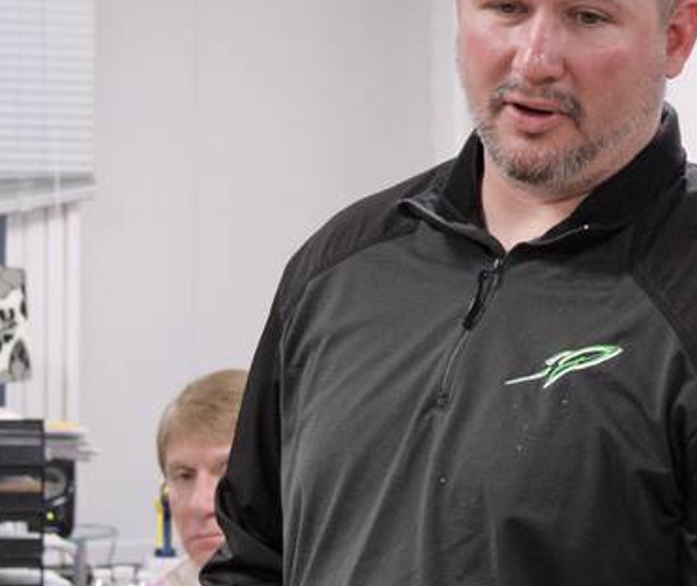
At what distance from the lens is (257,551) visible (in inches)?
70.0

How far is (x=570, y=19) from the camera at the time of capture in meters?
1.52

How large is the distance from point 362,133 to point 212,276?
1.88 ft

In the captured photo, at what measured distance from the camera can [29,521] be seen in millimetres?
4189

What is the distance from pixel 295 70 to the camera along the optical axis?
572cm

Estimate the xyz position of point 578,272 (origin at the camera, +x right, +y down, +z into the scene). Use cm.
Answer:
(16, -1, 155)

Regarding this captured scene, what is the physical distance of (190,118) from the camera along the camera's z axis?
5.59 meters

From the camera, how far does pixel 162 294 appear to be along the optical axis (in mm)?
5544

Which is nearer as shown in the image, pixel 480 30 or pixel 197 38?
pixel 480 30

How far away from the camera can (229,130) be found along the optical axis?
5.64 meters

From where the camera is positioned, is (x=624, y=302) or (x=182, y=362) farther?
(x=182, y=362)

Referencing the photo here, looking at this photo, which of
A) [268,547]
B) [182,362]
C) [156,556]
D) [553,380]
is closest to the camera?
[553,380]

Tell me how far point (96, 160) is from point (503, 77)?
4.00 meters

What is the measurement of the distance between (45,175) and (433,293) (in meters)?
3.84

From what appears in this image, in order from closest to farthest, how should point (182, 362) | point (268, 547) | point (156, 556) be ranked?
1. point (268, 547)
2. point (156, 556)
3. point (182, 362)

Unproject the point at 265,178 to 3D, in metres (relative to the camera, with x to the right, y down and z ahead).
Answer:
(-0.22, -0.30, 5.68)

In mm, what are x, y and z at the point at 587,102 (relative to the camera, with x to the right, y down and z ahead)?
(166, -133, 1523)

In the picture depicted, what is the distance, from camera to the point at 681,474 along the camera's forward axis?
146 cm

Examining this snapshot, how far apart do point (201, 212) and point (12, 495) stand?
1.58 m

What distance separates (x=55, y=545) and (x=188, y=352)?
1.01 metres

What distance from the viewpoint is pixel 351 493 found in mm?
1604

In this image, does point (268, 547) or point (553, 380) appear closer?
point (553, 380)

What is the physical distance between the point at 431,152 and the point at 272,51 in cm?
51
